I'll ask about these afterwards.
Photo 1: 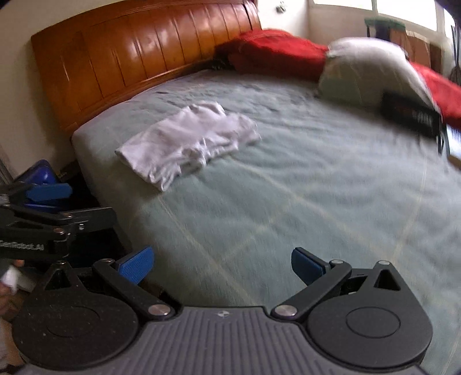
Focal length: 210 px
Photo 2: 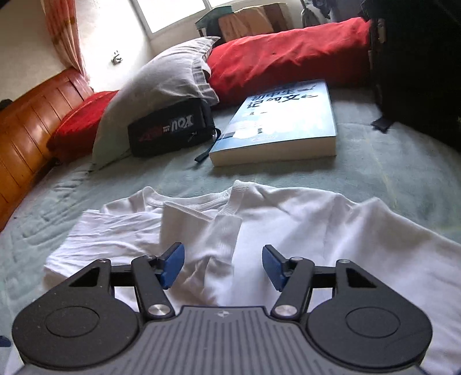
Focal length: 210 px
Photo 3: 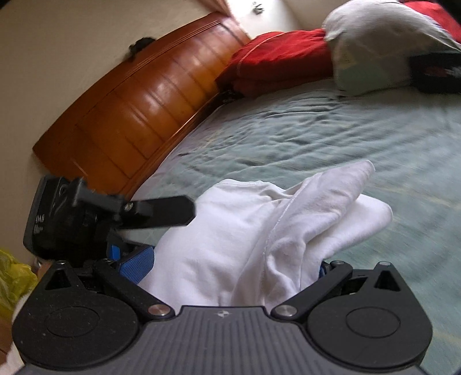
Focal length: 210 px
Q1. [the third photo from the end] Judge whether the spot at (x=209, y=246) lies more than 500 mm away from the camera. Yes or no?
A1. No

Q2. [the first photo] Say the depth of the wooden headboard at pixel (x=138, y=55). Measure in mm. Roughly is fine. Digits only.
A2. 838

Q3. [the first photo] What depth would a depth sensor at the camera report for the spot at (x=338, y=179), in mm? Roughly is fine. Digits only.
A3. 310

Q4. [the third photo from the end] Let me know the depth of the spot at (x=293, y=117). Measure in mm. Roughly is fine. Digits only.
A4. 493

